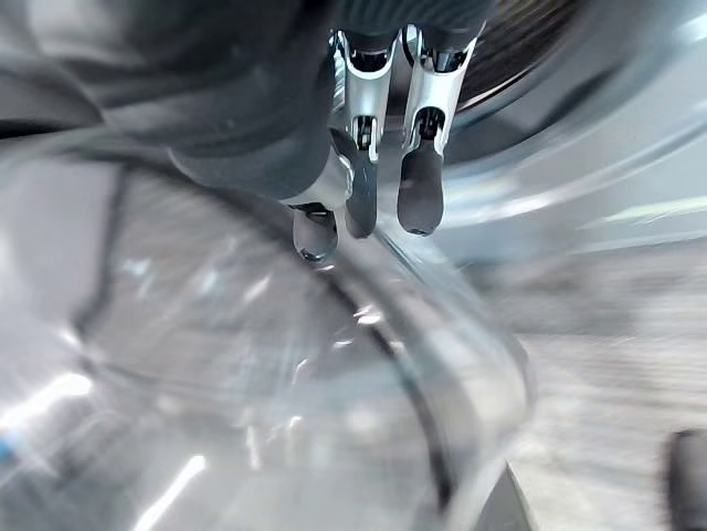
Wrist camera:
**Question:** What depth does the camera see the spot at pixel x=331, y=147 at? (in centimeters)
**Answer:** 9.0 cm

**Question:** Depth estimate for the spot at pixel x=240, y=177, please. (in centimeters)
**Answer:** 7.6 cm

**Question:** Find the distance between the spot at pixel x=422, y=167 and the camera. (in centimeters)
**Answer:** 12.1 cm

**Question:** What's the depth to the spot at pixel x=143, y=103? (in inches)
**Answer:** 2.0 in

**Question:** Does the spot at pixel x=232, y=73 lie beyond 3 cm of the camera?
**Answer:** yes

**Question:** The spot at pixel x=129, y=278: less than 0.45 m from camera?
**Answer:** yes

